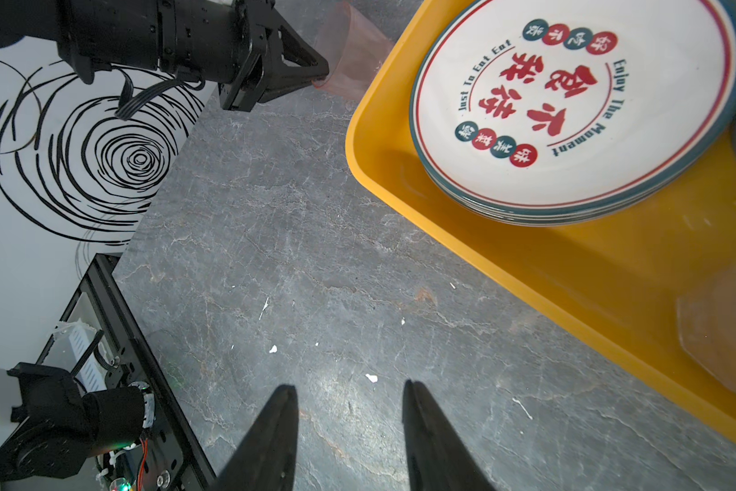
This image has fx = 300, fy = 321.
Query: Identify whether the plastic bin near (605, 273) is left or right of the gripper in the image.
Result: right
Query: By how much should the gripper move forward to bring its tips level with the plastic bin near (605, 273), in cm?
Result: 10.8
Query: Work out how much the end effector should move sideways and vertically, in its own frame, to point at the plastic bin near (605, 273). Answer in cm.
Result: right: 18.0; down: 3.5
